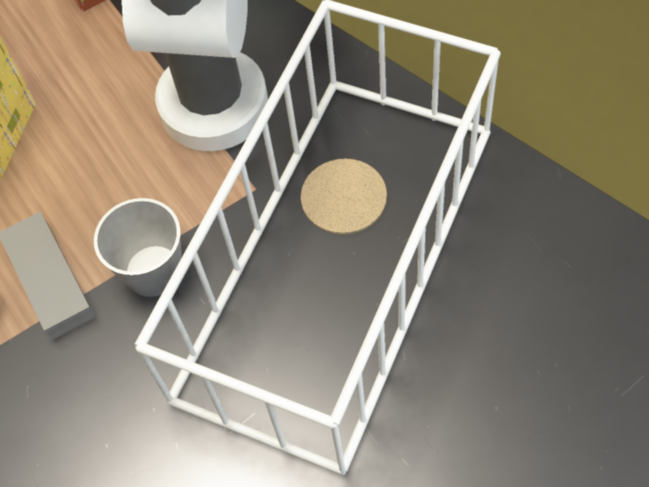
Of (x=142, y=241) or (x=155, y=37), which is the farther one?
(x=142, y=241)

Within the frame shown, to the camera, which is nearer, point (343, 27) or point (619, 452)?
point (619, 452)

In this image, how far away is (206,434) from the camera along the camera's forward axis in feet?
3.210

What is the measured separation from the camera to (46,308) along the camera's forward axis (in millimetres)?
1026

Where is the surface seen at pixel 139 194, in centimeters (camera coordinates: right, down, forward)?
(-20.0, -5.3, 111.2)

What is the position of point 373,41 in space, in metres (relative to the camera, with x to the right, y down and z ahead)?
(0.101, -0.414, 2.117)

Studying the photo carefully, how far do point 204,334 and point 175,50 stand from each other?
11.01 inches

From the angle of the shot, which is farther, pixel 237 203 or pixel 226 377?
pixel 237 203

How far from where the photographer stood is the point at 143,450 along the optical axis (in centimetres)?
97.5

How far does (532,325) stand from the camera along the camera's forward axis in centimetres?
100.8

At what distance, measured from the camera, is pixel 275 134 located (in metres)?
1.137

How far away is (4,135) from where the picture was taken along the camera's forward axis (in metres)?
1.122

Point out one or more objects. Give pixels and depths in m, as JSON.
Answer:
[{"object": "block", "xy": [46, 276], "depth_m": 1.043}]

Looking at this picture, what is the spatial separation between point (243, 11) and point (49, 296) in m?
0.346

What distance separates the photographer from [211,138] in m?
1.106

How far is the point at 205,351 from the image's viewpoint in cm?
101.9

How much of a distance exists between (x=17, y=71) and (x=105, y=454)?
43.4cm

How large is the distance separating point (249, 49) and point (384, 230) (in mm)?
289
